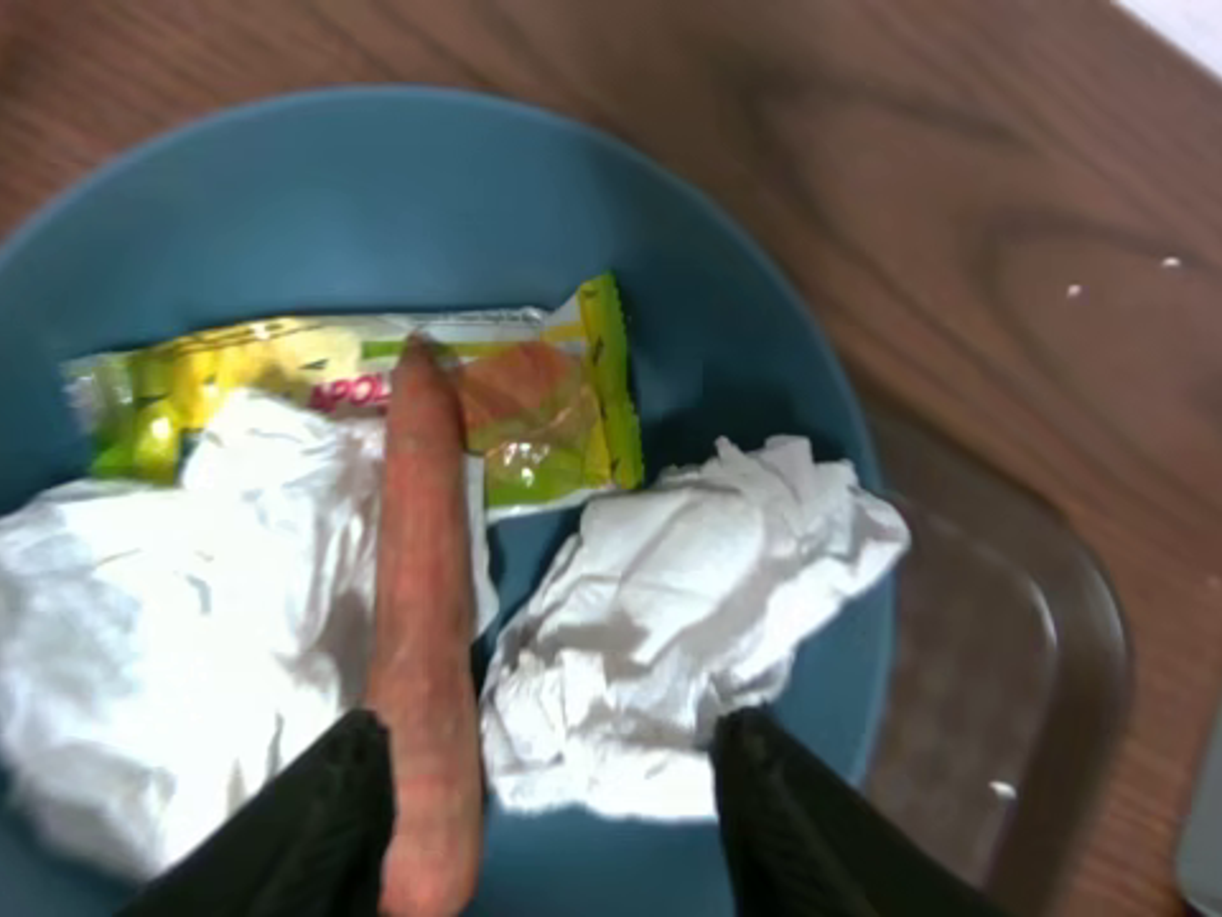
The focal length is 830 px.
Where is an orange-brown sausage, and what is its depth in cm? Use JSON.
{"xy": [418, 691], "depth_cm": 16.4}
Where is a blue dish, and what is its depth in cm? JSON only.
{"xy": [344, 199], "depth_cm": 18.5}
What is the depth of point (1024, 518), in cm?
24.8
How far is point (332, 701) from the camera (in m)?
0.17
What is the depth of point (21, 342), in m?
0.16
